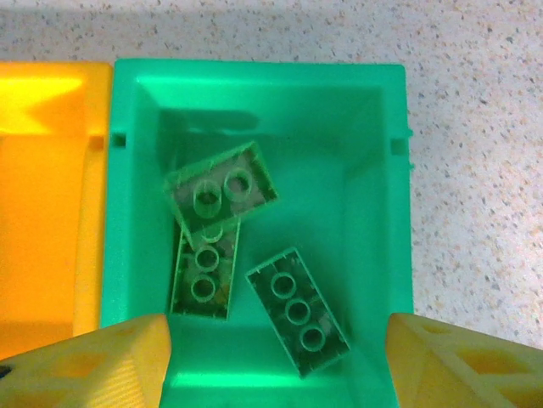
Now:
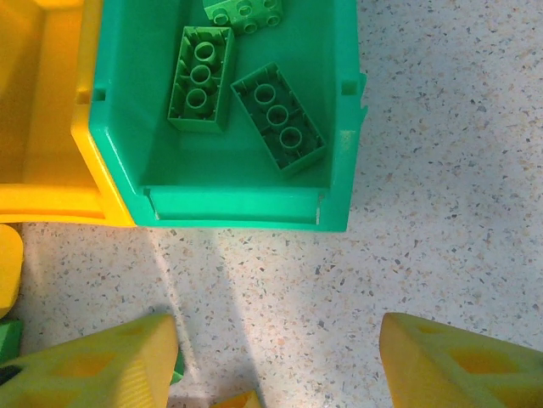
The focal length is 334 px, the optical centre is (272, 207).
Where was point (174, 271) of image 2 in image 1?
out of view
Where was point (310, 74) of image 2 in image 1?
[327, 245]
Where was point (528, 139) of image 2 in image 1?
[540, 326]
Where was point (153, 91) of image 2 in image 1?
[156, 302]
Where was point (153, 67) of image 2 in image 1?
[156, 274]
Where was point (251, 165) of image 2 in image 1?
[262, 349]
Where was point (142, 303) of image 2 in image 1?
out of view
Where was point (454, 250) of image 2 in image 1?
out of view
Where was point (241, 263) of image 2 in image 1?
out of view
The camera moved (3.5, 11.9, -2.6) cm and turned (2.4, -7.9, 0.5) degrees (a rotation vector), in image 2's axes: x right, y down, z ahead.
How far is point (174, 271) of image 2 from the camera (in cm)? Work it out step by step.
Match in image 1: out of view, so can't triangulate
Depth ≈ 21.9 cm
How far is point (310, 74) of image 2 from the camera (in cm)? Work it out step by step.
Match in image 1: (327, 245)
Lens distortion: small
Corrected for the turn = (327, 245) rotated by (-2.4, 7.9, -0.5) degrees = (377, 260)
Disparity in y = 260 − 74 = 186 px
Pixels from centre = 260 − 207 = 53 px
Depth = (focal length × move down − pixels from centre × move ahead) / disparity = (334 × 11.9 − 53 × (-2.6)) / 186 = (3974.6 − (-137.8)) / 186 = 4112.4 / 186 = 22.1 cm
